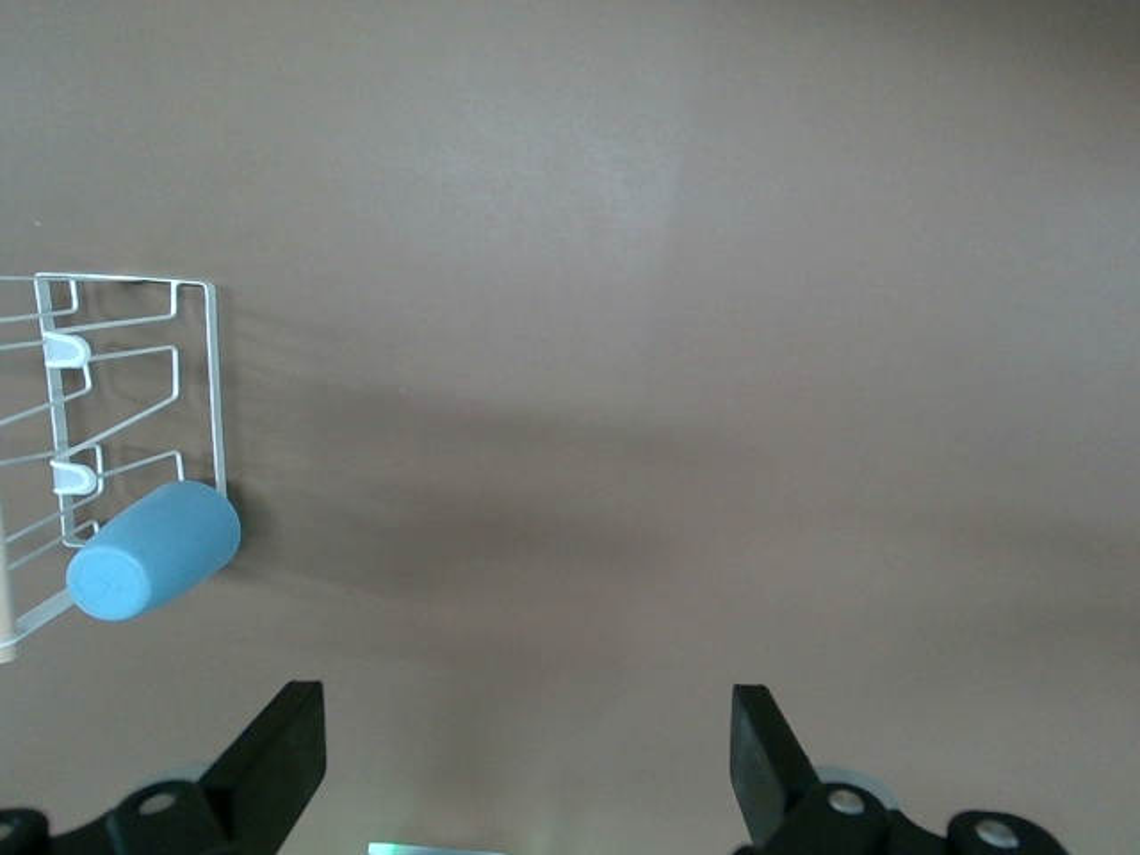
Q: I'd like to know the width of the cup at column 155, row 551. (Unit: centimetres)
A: 7.0 cm
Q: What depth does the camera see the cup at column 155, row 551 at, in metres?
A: 0.458 m
